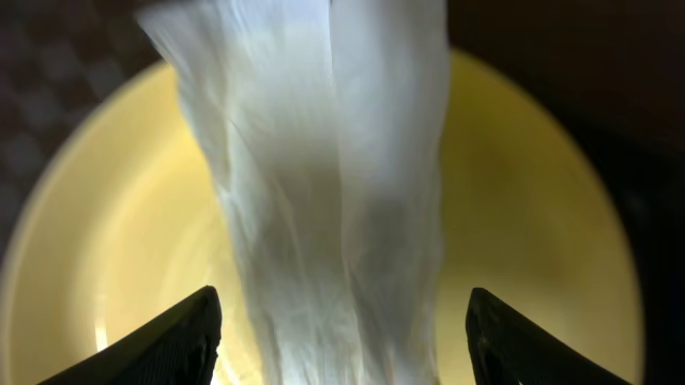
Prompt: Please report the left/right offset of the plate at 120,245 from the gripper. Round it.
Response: left: 3 in

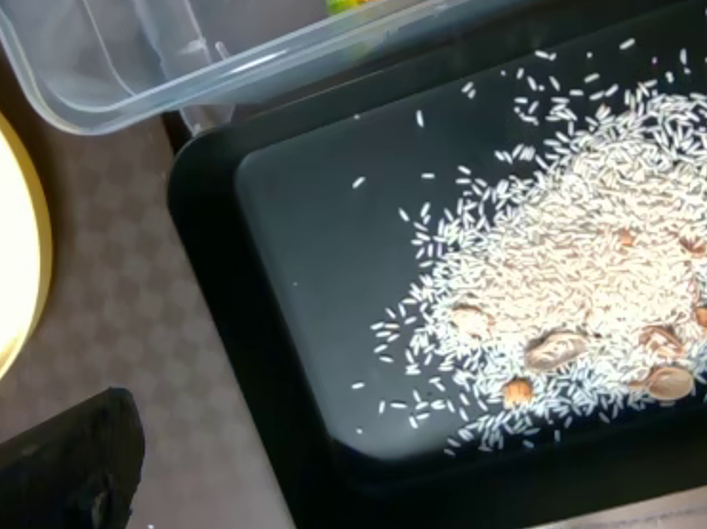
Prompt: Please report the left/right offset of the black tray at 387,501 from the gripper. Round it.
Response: left: 1 in

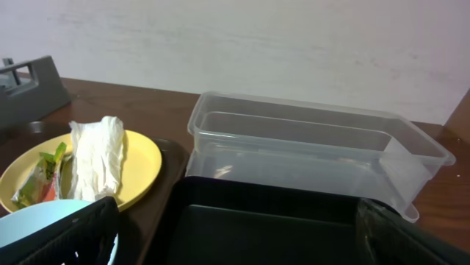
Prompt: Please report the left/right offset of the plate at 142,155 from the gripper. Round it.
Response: left: 5 in

